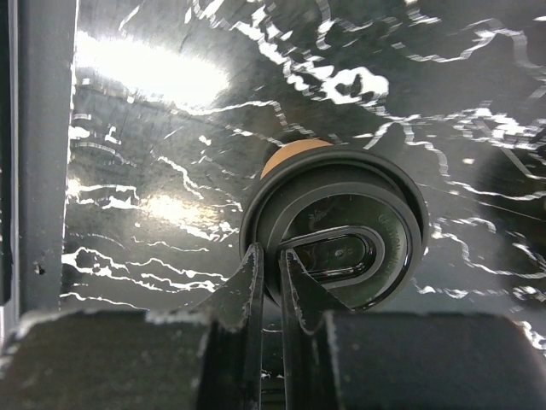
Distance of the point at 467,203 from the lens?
0.276 m

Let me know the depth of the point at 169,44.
0.211 m

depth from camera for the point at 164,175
0.245 m

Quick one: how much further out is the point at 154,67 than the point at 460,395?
0.186 m

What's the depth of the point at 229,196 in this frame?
0.257 m

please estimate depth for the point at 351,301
0.151 m

